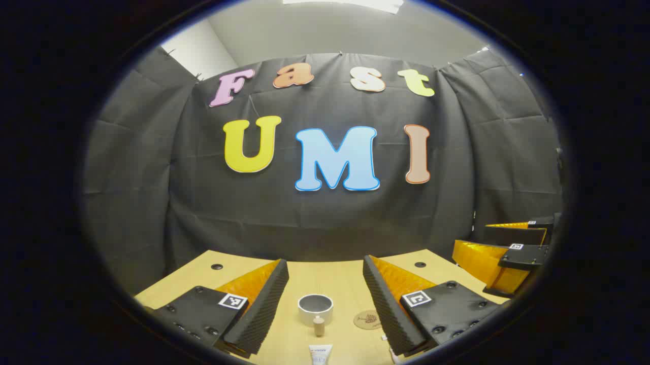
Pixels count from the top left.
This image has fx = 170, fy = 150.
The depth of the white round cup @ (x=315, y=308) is 31 cm.
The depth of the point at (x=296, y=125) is 67 cm.
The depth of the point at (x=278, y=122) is 67 cm.
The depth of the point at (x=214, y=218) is 68 cm.
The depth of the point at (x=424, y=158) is 67 cm.
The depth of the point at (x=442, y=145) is 62 cm.
